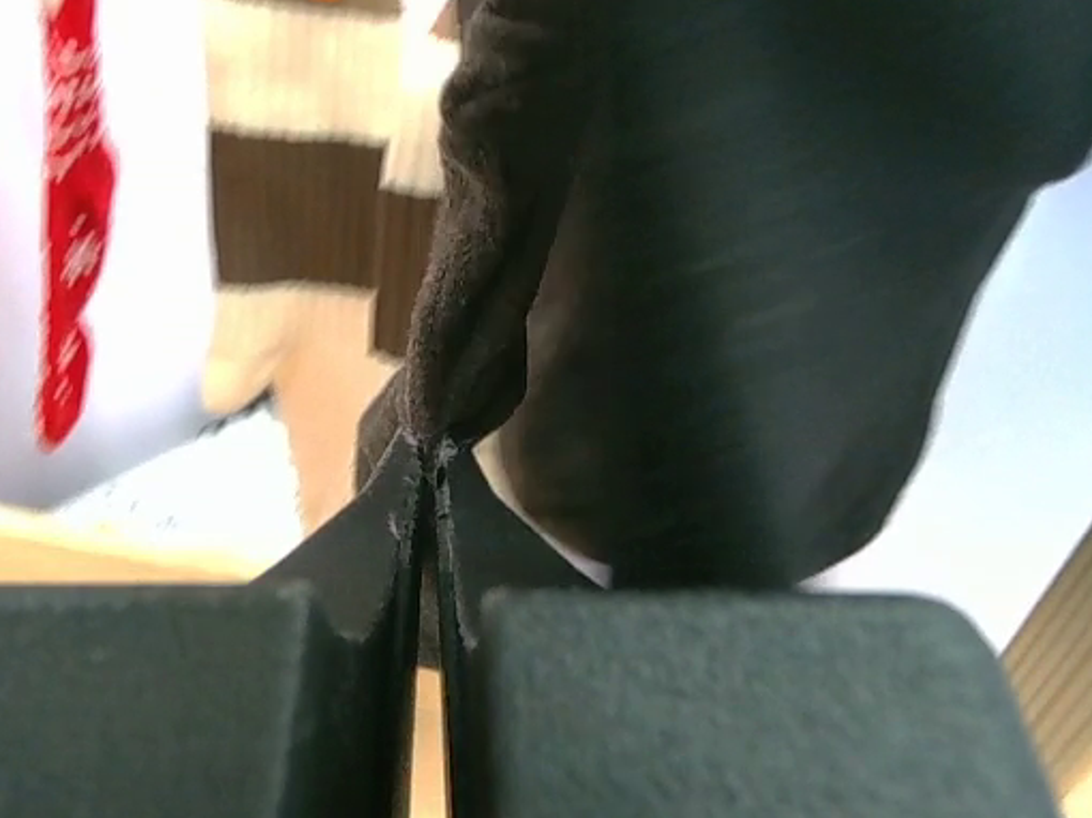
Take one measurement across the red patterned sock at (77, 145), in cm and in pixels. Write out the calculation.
True size ≈ 2.1 cm
Opposite edges: (47, 145), (107, 146)
Size in the image = √((107 - 47)² + (146 - 145)²) = 60 px
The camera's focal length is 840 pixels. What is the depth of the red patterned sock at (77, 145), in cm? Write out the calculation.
Depth = focal length × true size / size in the image = 840 × 2.1 / 60 = 29.4 cm
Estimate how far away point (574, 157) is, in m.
0.112
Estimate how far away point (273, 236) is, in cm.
32.7
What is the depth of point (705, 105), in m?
0.101
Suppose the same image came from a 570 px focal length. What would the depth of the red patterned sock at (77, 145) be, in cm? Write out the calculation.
Depth = focal length × true size / size in the image = 570 × 2.1 / 60 = 19.9 cm
